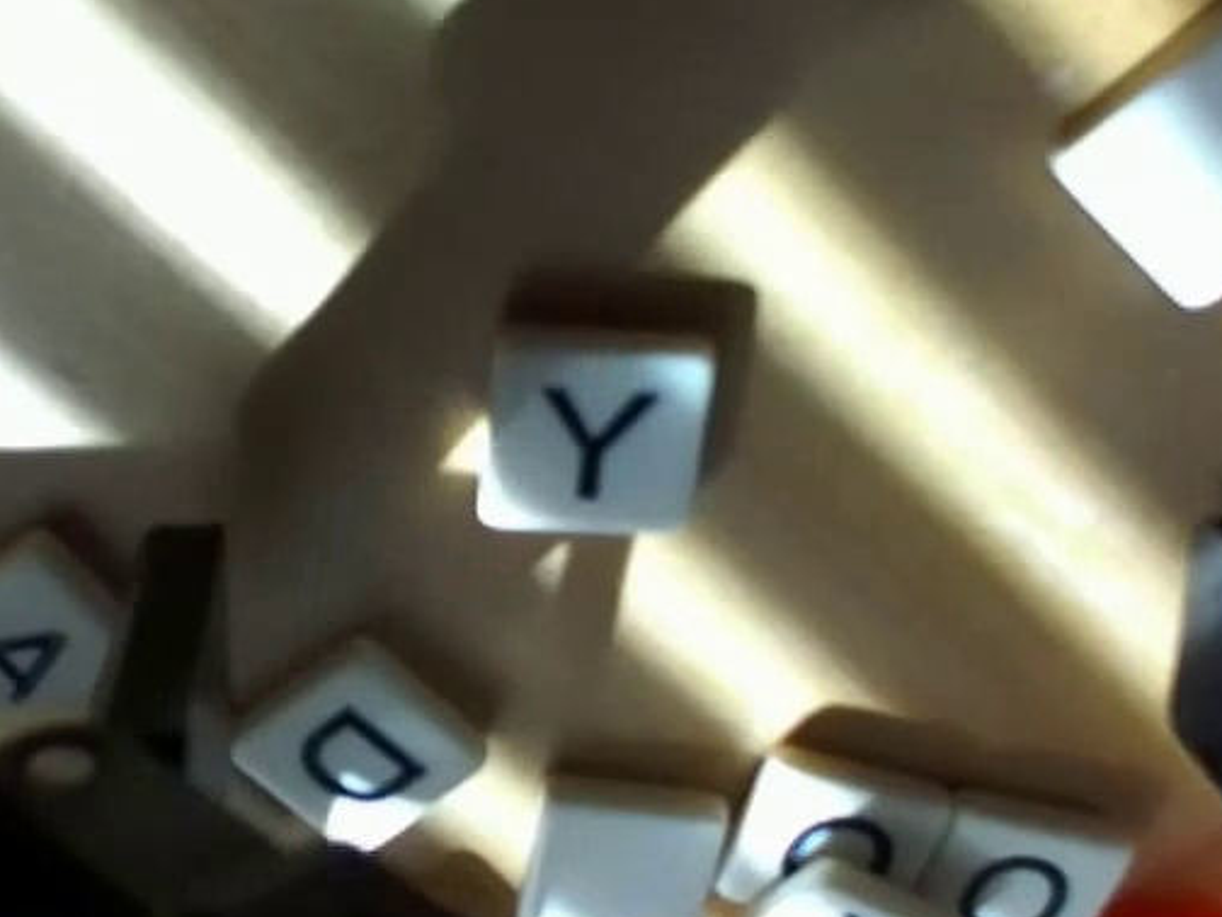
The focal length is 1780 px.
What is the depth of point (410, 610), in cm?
16.9
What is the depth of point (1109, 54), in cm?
13.7
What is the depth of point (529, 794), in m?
0.180
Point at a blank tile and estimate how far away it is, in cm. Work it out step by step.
Pixel: (621, 859)
Endpoints: (535, 851), (712, 877)
Size in the image = √((712 - 535)² + (877 - 851)²) = 179 px
Actual size ≈ 1.8 cm
Depth = focal length · actual size / size in the image = 1780 · 1.8 / 179 = 17.9 cm
